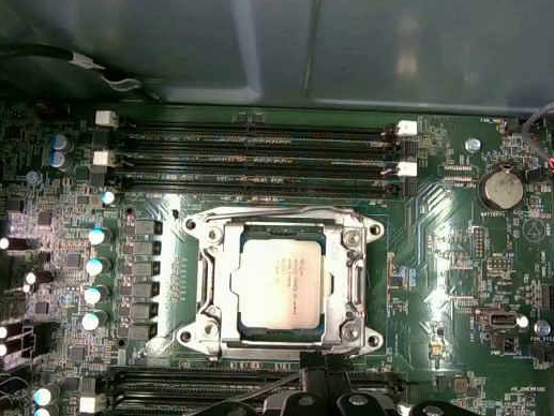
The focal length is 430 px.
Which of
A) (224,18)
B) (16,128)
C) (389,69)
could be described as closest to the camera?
(224,18)

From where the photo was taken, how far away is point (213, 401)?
20.7cm

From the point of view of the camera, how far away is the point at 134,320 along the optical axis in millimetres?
214

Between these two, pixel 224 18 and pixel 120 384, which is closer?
pixel 224 18

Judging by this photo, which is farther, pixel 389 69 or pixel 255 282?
pixel 255 282

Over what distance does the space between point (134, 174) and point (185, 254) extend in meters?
0.049

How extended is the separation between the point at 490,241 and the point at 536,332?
0.052 metres

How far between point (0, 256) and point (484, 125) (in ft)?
0.838

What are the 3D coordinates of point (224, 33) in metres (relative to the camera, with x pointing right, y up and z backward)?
(-0.019, 0.064, -0.157)

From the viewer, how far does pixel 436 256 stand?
215 millimetres

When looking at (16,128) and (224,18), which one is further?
(16,128)

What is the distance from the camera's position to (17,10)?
0.492 ft

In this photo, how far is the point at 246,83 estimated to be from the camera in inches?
7.96

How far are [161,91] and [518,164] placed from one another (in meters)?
0.191

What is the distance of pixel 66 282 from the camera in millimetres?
218

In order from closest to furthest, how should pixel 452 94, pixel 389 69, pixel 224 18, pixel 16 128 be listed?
1. pixel 224 18
2. pixel 389 69
3. pixel 452 94
4. pixel 16 128

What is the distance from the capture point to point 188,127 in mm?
222

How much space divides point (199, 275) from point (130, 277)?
1.42 inches

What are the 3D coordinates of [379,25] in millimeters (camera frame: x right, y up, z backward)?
(35, 62, -141)

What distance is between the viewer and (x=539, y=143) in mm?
219

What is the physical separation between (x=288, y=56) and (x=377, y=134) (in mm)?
70

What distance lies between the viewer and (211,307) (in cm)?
21.3

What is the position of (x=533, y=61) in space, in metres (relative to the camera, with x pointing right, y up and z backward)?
(0.101, 0.058, -0.161)
